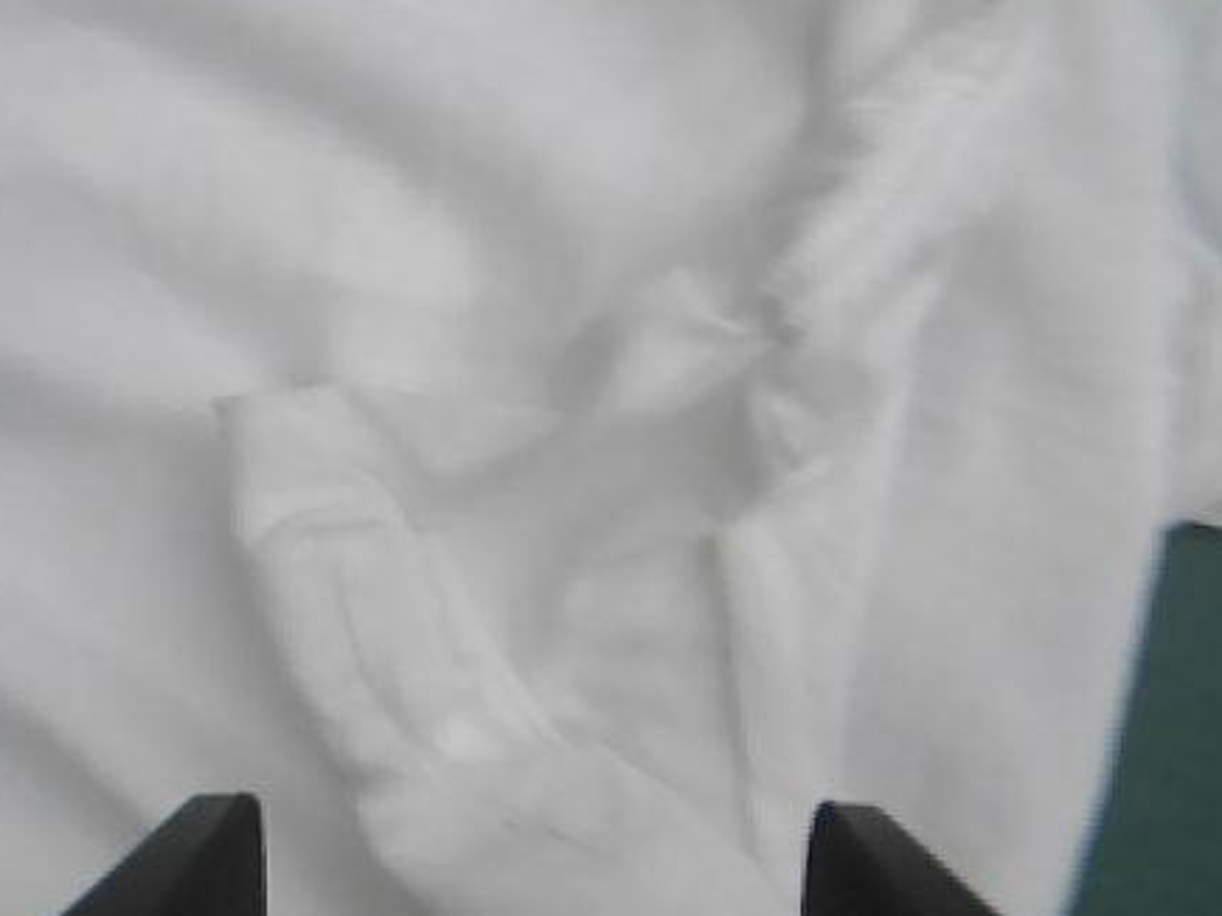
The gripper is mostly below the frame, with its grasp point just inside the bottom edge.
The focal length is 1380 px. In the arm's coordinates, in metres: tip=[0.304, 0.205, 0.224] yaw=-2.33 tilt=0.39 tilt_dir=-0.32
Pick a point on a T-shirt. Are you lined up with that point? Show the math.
T-shirt: pixel (462, 431)
Where the gripper would land: (644, 707)
Offset right in the image ≈ -0.035 m
Offset up in the image ≈ 0.049 m
Image right, in the arm's axes = (cos(yaw), sin(yaw)) = (cos(-2.33), sin(-2.33)) = (-0.688, -0.725)
Image up, in the arm's axes = (-sin(yaw), cos(yaw)) = (0.725, -0.688)
Move = offset right * image right + offset up * image up = -0.035 * (-0.688, -0.725) + 0.049 * (0.725, -0.688) = (0.060, -0.008) m
Target = tip + move = (0.304, 0.205) + (0.060, -0.008) = (0.364, 0.197) m
Distance to move = sqrt(0.060^2 + (-0.008)^2) = 0.061 m
Lined up (within 0.02 m)? 0.061 >= 0.02, so no
